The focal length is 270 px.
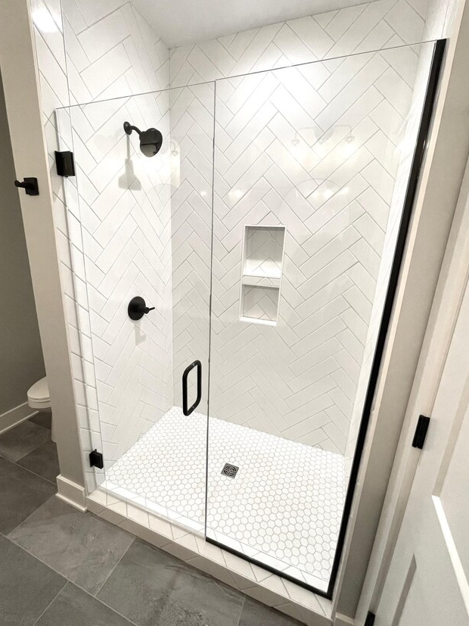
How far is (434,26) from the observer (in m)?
1.08

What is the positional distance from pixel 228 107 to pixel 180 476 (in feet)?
7.33

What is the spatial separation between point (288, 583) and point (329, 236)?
1.69 metres

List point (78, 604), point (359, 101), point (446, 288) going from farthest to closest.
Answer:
point (359, 101)
point (78, 604)
point (446, 288)

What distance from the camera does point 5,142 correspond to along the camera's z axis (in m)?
1.78

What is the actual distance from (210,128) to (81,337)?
1408mm

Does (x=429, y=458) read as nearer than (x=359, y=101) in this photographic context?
Yes

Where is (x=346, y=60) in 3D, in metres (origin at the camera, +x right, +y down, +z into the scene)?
(0.57, -1.29, 1.38)

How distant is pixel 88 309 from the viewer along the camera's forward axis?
1.37 metres

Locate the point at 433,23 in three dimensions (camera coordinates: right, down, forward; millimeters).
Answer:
(809, -1174, 1096)

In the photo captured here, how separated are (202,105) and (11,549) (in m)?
2.53

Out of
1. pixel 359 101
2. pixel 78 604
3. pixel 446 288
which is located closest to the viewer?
pixel 446 288

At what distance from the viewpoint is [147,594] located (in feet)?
3.86

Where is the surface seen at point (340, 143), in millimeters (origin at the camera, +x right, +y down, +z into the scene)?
(571, -919, 1467)

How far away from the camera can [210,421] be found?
2122 millimetres

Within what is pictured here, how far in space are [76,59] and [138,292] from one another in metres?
1.10

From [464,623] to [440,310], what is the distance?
605 millimetres

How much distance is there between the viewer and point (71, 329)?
1281mm

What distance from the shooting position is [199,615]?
1119mm

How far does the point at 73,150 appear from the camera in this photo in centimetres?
118

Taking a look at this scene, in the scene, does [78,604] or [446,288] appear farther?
[78,604]

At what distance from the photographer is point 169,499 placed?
1.50 metres

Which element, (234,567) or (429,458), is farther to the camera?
(234,567)
